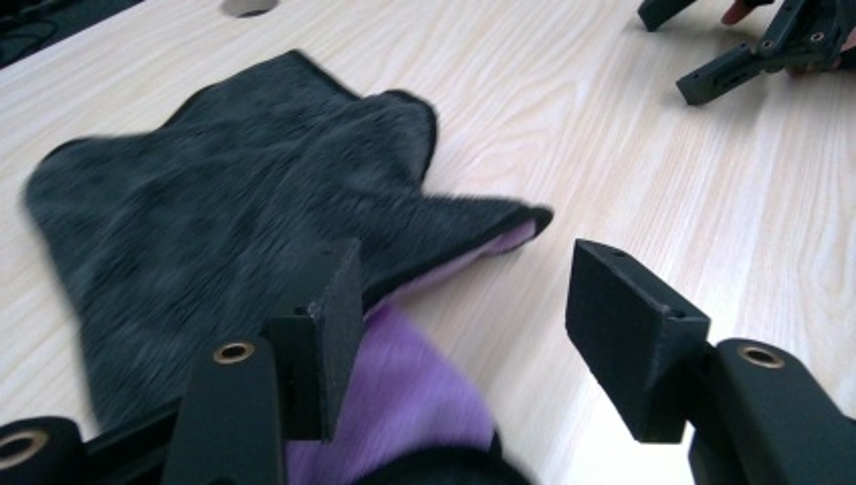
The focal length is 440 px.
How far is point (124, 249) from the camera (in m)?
0.217
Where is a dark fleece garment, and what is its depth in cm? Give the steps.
Location: (182, 211)
Edge pixels: (69, 295), (435, 125)
Span in the image = √((435 − 69)² + (295 − 125)²) = 404 px
Real span ≈ 20.2 cm
Distance from the camera = focal length × real span ÷ span in the image = 440 × 20.2 ÷ 404 = 22.0 cm
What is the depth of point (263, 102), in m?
0.280
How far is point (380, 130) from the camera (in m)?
0.236
